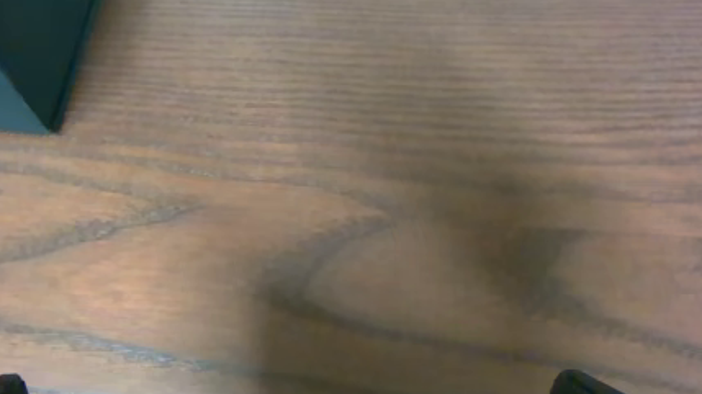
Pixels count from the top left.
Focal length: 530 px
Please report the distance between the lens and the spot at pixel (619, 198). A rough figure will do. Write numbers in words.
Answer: Twenty-four centimetres.
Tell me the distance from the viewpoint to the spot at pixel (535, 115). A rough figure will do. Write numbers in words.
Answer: Twenty-five centimetres.
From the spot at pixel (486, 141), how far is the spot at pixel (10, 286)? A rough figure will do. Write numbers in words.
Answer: Twenty-one centimetres.
